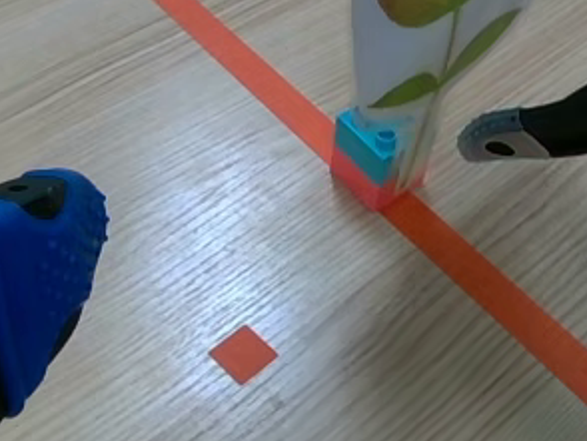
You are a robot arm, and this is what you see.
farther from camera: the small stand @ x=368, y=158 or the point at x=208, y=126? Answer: the point at x=208, y=126
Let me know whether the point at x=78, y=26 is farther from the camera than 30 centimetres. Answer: yes
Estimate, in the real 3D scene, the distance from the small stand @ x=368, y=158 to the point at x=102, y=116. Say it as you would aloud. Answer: fourteen centimetres
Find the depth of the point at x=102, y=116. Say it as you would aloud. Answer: thirty-nine centimetres
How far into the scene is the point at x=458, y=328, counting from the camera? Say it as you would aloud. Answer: thirty-three centimetres
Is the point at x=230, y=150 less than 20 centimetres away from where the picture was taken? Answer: no
